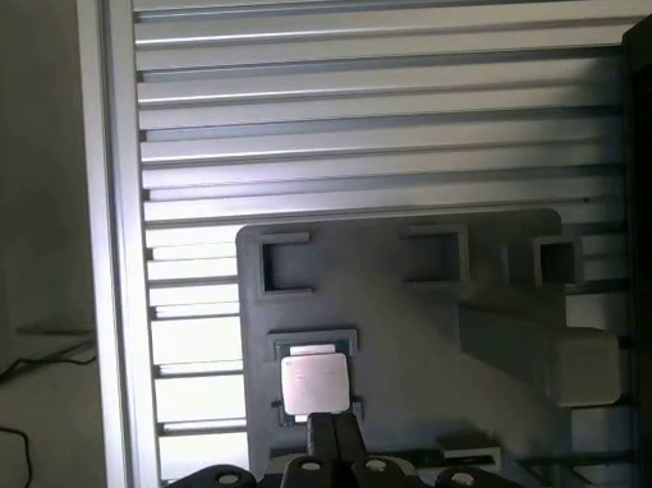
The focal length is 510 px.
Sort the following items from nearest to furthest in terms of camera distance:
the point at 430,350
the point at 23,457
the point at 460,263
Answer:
the point at 460,263
the point at 430,350
the point at 23,457

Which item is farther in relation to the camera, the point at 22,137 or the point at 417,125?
the point at 22,137

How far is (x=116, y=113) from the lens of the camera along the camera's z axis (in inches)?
13.13

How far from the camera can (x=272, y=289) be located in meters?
0.316

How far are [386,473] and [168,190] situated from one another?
275mm

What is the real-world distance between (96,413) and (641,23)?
119.7 centimetres

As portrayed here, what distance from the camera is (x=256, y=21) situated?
341 mm

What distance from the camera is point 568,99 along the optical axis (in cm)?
35.2

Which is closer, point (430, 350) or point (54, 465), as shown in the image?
point (430, 350)

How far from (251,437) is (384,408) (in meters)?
0.090

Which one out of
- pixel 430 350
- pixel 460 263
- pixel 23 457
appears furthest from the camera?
pixel 23 457

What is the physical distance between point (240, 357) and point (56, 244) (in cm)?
97.6

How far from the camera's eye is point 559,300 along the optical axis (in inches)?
13.40

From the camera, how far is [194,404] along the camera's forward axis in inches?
12.91

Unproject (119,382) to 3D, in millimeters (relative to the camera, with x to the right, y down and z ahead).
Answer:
(-138, 93, 324)

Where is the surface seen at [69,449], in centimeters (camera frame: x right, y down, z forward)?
(-59.9, 48.0, 110.9)

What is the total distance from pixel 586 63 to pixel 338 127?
0.172 meters

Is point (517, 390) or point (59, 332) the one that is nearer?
point (517, 390)

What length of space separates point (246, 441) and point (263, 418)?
0.077ft

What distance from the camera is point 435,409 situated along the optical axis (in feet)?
1.089

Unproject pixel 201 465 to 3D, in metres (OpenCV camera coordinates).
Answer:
(-0.084, 0.150, 0.326)

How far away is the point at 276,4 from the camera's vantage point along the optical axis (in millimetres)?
343

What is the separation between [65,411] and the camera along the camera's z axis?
111.3 cm
